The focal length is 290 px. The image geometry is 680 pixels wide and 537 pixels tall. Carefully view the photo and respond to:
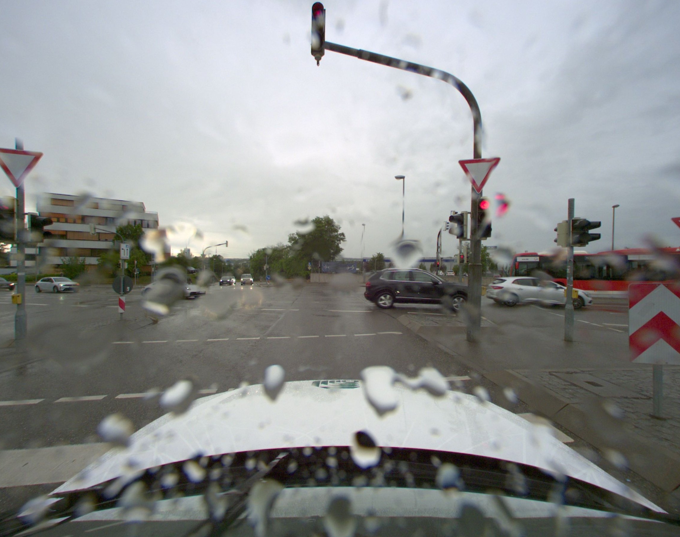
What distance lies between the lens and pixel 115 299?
8.59 m

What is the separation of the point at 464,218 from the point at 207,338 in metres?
6.55

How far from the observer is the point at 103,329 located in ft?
27.3

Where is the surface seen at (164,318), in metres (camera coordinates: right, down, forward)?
(-5.76, 1.64, 9.27)

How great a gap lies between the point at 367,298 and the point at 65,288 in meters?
29.2

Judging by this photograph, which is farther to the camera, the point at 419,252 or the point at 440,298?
the point at 419,252

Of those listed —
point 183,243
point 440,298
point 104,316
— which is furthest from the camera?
point 183,243

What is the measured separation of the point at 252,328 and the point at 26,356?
4422 mm

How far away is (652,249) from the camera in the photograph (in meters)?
18.2

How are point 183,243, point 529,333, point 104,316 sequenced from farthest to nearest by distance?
1. point 183,243
2. point 104,316
3. point 529,333

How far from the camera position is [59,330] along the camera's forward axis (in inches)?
289

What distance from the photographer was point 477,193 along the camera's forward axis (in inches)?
251

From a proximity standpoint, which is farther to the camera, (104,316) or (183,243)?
(183,243)

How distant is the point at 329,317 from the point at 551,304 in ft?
23.8

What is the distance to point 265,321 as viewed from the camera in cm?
911

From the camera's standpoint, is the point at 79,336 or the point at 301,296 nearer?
the point at 79,336

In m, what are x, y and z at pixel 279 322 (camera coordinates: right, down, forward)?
(-1.90, 1.67, 9.02)

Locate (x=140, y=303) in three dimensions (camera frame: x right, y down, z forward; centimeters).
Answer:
(-626, 109, 886)

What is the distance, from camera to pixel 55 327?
859 centimetres

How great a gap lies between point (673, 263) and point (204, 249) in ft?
153

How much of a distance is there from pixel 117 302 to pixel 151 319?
1.05m

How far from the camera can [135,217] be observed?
59.2 metres

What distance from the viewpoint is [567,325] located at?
3.07 metres
